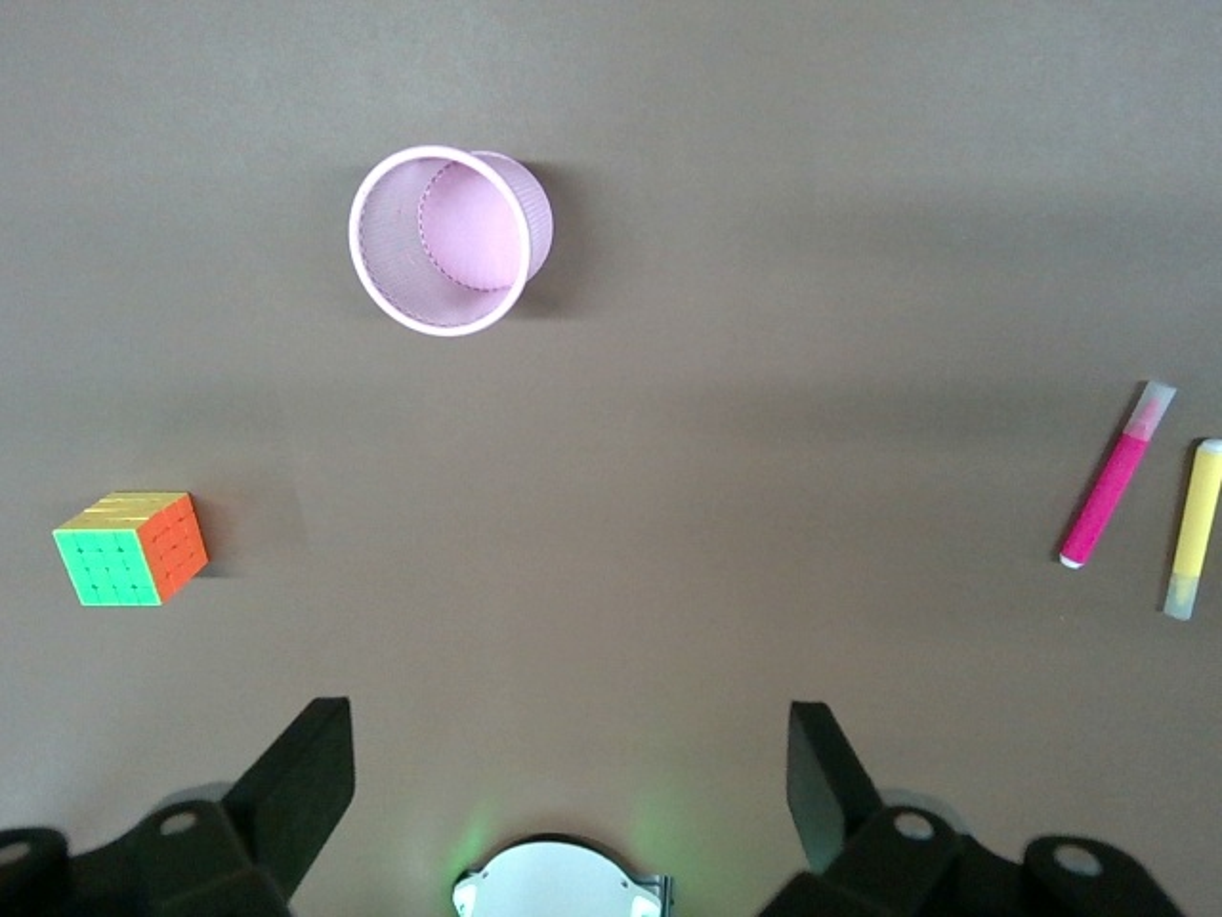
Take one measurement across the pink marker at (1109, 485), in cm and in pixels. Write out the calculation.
True span ≈ 13.2 cm
Opposite edges: (1067, 567), (1163, 384)
Span in the image = sqrt((1163 - 1067)^2 + (567 - 384)^2) = 207 px
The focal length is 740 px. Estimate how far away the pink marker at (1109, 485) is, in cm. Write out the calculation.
Depth = focal length * true span / span in the image = 740 * 13.2 / 207 = 47.2 cm
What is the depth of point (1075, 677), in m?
0.55
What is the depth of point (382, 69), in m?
0.42
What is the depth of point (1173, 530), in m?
0.50
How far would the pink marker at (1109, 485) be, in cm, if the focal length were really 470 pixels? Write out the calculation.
Depth = focal length * true span / span in the image = 470 * 13.2 / 207 = 30.0 cm
